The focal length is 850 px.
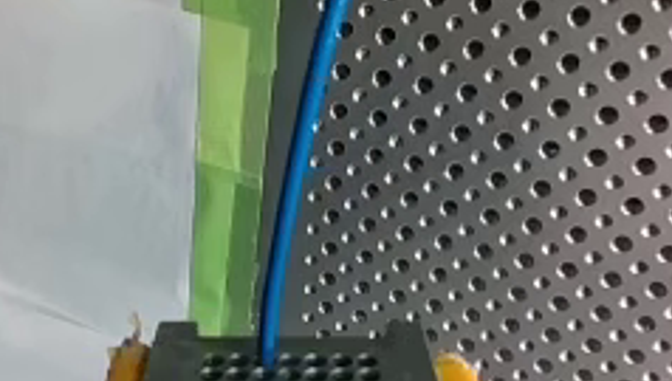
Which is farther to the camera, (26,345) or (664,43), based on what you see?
(26,345)

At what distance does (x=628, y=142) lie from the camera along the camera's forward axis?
1.263ft

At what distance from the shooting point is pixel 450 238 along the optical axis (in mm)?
434

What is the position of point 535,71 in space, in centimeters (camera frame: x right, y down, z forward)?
(8.6, -5.1, 38.0)

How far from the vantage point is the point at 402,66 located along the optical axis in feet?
1.314

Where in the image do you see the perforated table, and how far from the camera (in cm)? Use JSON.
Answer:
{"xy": [608, 179], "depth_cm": 39.4}

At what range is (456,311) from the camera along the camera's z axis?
0.451m

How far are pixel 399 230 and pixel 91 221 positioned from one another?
7.93 inches

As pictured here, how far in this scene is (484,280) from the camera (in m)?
0.437

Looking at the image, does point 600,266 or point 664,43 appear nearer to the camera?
point 664,43

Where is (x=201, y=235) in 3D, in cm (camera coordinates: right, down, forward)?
(-7.7, 2.6, 48.5)

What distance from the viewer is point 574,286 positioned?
0.421 metres

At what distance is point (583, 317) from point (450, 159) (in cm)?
10.4

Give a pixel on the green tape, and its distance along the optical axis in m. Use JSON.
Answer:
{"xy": [230, 108], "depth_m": 0.440}

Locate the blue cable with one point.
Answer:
[306,136]

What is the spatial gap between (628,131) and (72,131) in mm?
301

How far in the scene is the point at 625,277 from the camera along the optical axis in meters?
0.410

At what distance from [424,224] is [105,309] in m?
0.237

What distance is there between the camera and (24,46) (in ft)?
1.549

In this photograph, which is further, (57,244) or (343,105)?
(57,244)
